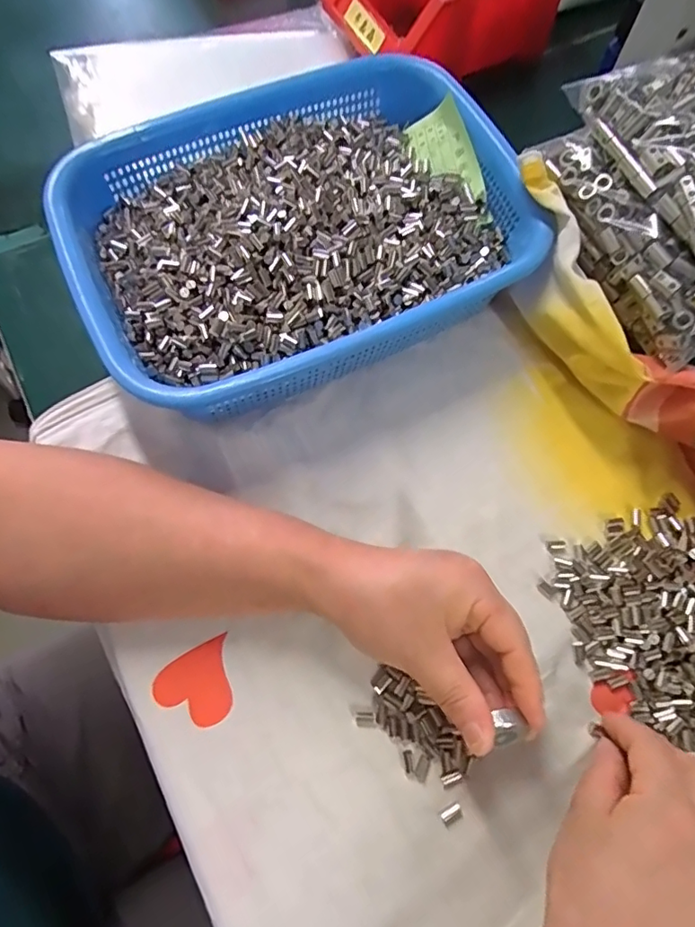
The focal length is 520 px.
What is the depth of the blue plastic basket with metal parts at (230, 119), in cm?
35.3
